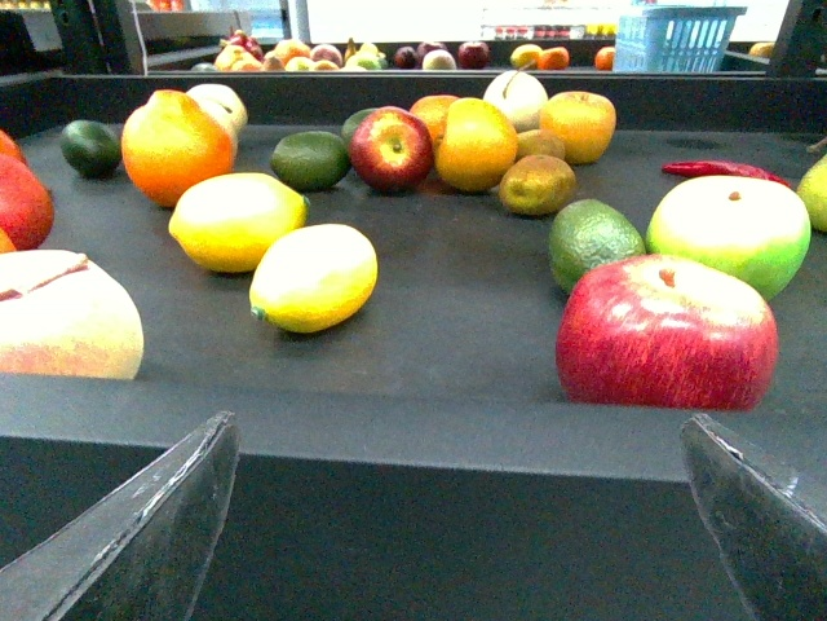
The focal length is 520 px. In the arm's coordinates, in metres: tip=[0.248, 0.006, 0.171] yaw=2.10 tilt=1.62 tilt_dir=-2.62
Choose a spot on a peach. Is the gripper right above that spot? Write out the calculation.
Peach: pixel (65, 317)
Going straight down, the gripper lands: below the image
Gap right in the image: about -0.149 m
Gap up in the image: about 0.104 m
Image right, in the arm's axes = (cos(yaw), sin(yaw)) = (cos(2.10), sin(2.10)) = (-0.505, 0.863)
Image up, in the arm's axes = (-sin(yaw), cos(yaw)) = (-0.863, -0.505)
Move = gap right * image right + gap up * image up = -0.149 * (-0.505, 0.863) + 0.104 * (-0.863, -0.505) = (-0.015, -0.181) m
Goal = tip + move = (0.248, 0.006) + (-0.015, -0.181) = (0.233, -0.175) m
Distance to move = sqrt((-0.015)^2 + (-0.181)^2) = 0.182 m
Lined up (within 0.02 m)? 0.182 >= 0.02, so no
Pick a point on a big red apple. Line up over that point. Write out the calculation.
Big red apple: pixel (668, 331)
Going straight down, the gripper lands: below the image
Gap right in the image: about 0.084 m
Gap up in the image: about 0.084 m
Image right, in the arm's axes = (cos(yaw), sin(yaw)) = (cos(2.10), sin(2.10)) = (-0.505, 0.863)
Image up, in the arm's axes = (-sin(yaw), cos(yaw)) = (-0.863, -0.505)
Move = gap right * image right + gap up * image up = 0.084 * (-0.505, 0.863) + 0.084 * (-0.863, -0.505) = (-0.115, 0.030) m
Goal = tip + move = (0.248, 0.006) + (-0.115, 0.030) = (0.133, 0.036) m
Distance to move = sqrt((-0.115)^2 + 0.030^2) = 0.119 m
Already lined up (within 0.02 m)? 0.119 >= 0.02, so no
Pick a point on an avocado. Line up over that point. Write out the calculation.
Avocado: pixel (595, 241)
Going straight down, the gripper lands: below the image
Gap right in the image: about 0.099 m
Gap up in the image: about 0.213 m
Image right, in the arm's axes = (cos(yaw), sin(yaw)) = (cos(2.10), sin(2.10)) = (-0.505, 0.863)
Image up, in the arm's axes = (-sin(yaw), cos(yaw)) = (-0.863, -0.505)
Move = gap right * image right + gap up * image up = 0.099 * (-0.505, 0.863) + 0.213 * (-0.863, -0.505) = (-0.234, -0.022) m
Goal = tip + move = (0.248, 0.006) + (-0.234, -0.022) = (0.014, -0.016) m
Distance to move = sqrt((-0.234)^2 + (-0.022)^2) = 0.235 m
Already lined up (within 0.02 m)? 0.235 >= 0.02, so no
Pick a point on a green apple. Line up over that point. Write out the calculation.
Green apple: pixel (730, 232)
Going straight down, the gripper lands: below the image
Gap right in the image: about 0.166 m
Gap up in the image: about 0.190 m
Image right, in the arm's axes = (cos(yaw), sin(yaw)) = (cos(2.10), sin(2.10)) = (-0.505, 0.863)
Image up, in the arm's axes = (-sin(yaw), cos(yaw)) = (-0.863, -0.505)
Move = gap right * image right + gap up * image up = 0.166 * (-0.505, 0.863) + 0.190 * (-0.863, -0.505) = (-0.248, 0.047) m
Goal = tip + move = (0.248, 0.006) + (-0.248, 0.047) = (0.000, 0.053) m
Distance to move = sqrt((-0.248)^2 + 0.047^2) = 0.252 m
Already lined up (within 0.02 m)? 0.252 >= 0.02, so no
